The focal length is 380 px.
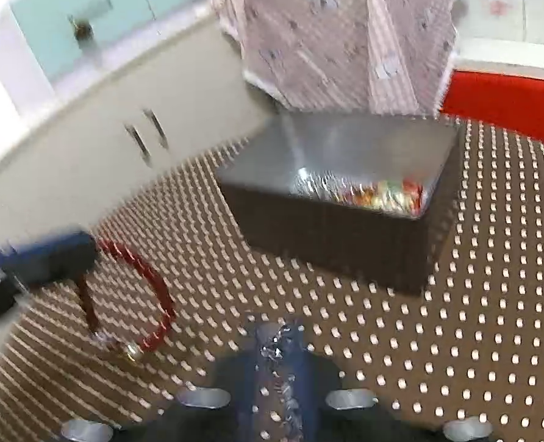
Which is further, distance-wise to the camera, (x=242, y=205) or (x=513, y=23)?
(x=513, y=23)

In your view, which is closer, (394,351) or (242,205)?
(394,351)

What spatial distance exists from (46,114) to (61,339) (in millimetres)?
635

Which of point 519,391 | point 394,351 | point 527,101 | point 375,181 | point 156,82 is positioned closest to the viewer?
point 519,391

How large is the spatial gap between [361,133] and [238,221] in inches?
4.36

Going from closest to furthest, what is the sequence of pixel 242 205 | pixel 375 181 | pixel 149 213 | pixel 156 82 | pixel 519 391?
pixel 519 391
pixel 242 205
pixel 375 181
pixel 149 213
pixel 156 82

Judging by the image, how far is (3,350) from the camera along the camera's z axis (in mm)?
285

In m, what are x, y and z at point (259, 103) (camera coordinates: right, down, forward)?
(-0.042, -0.391, 1.218)

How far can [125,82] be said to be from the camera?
0.82 metres

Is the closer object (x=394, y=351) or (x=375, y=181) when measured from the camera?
(x=394, y=351)

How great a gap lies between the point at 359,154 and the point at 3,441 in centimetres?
37.1

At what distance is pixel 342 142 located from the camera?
0.914 ft

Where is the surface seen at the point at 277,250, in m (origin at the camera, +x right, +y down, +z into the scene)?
(0.004, 0.021, 0.272)

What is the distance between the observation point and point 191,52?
37.71 inches

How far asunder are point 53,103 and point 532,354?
3.265 ft

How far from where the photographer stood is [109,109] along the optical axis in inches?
31.52

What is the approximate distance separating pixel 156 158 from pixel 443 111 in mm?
1041

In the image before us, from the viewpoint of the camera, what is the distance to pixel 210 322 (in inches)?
9.93

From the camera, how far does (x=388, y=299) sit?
22.2 centimetres

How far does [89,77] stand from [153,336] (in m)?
0.82

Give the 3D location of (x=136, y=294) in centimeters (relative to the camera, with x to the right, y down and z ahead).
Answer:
(-11.1, 5.9, 29.1)

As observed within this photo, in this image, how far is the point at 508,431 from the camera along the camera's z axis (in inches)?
5.46

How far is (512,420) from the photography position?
0.465 ft
